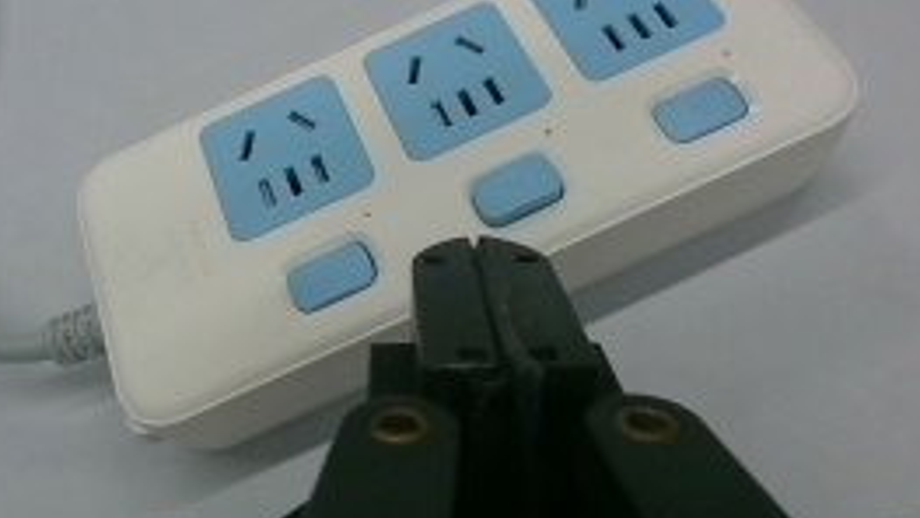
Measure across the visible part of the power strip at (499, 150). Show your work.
Physical span ~ 16.5 cm
Edges: (104, 330), (802, 14)
Span in the image = sqrt((802 - 104)**2 + (330 - 14)**2) = 766 px
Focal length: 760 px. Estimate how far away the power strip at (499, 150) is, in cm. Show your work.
Depth = focal length * physical span / span in the image = 760 * 16.5 / 766 = 16.4 cm
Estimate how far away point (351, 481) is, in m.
0.064
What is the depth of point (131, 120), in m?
0.223
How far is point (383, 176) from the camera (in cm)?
16.5
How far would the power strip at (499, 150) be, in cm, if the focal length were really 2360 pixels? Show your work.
Depth = focal length * physical span / span in the image = 2360 * 16.5 / 766 = 50.8 cm
